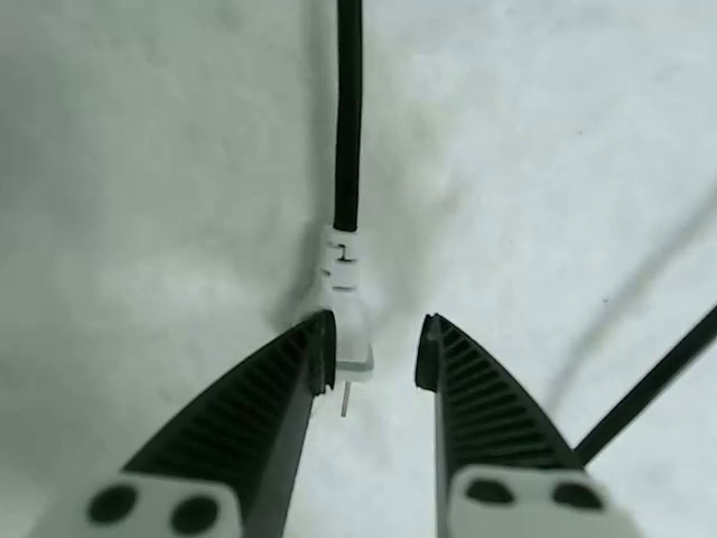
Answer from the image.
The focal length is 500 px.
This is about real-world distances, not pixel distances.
Prompt: Distance, the point at (353, 235) to the point at (318, 411)? Roughly is fine.
Response: 6 centimeters

Prompt: distance from camera to the point at (556, 230)? Roughly is fine.
Response: 12 centimeters

Prompt: Guess how far the point at (695, 135) is from the lens. Roughly is fine.
Response: 11 centimeters

Prompt: How far is the point at (64, 392) from me, looking through this camera? Roughly is fine.
Response: 14 centimeters

